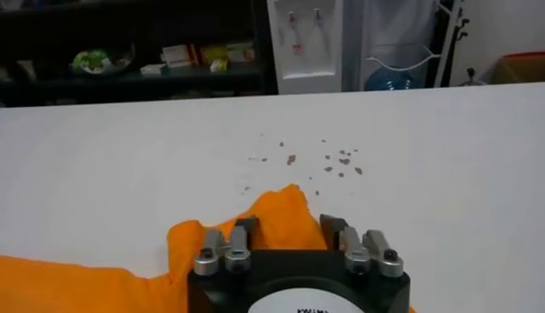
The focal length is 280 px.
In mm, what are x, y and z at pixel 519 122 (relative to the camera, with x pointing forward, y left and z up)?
(303, -265, 41)

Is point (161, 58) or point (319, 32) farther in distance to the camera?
point (161, 58)

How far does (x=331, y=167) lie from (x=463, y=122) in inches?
6.52

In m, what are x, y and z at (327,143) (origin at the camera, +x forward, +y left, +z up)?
(0.319, -0.058, 0.019)

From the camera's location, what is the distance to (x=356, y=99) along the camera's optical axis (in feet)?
1.27

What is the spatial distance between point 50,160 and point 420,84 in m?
1.40

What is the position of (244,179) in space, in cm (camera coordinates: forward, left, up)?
(29.1, 3.2, -2.0)

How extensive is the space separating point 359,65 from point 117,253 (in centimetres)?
134.2

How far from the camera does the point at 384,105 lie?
14.37 inches

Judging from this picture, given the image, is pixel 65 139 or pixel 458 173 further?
pixel 65 139

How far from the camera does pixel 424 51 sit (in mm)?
1428

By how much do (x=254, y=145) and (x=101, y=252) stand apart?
184 millimetres

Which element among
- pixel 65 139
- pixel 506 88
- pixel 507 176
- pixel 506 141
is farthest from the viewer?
pixel 65 139

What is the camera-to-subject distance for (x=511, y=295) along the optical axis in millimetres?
174

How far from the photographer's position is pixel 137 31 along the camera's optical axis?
1.61 meters

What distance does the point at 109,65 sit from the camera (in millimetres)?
1483

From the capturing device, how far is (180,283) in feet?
0.66

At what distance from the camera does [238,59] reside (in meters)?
1.49

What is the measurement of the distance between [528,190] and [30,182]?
517mm

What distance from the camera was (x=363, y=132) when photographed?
0.33m

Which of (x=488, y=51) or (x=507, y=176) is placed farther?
(x=488, y=51)

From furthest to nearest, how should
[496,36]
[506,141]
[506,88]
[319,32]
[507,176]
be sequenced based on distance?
1. [496,36]
2. [319,32]
3. [506,88]
4. [506,141]
5. [507,176]

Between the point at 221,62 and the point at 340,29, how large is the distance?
2.020 ft
